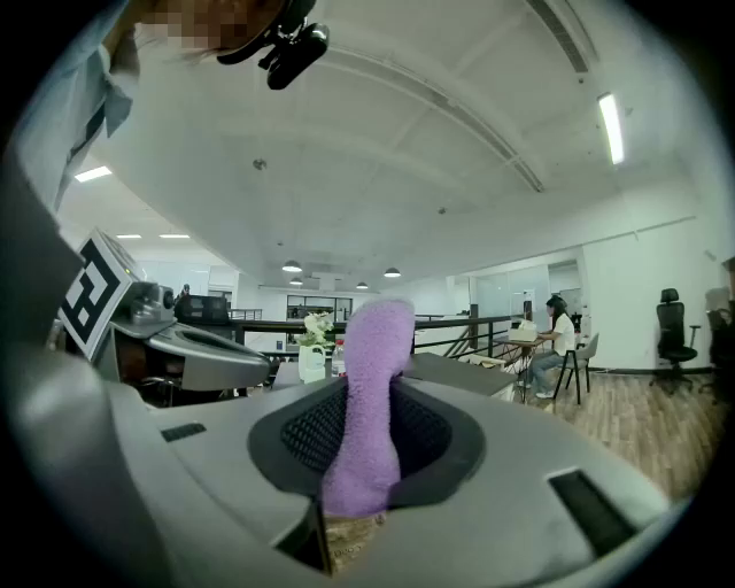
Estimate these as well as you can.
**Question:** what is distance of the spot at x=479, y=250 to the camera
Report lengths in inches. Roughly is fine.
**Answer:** Its depth is about 142 in.

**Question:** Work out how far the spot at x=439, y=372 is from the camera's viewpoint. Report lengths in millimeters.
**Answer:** Depth: 956 mm.

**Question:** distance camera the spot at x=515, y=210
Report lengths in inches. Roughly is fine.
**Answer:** Its depth is about 110 in.

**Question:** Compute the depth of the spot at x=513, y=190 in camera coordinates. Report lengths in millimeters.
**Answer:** Roughly 2650 mm from the viewpoint.

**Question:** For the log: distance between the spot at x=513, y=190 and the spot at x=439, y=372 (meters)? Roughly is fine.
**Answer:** Around 4.00 m, point to point.

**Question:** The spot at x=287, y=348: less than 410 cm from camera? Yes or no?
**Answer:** No.

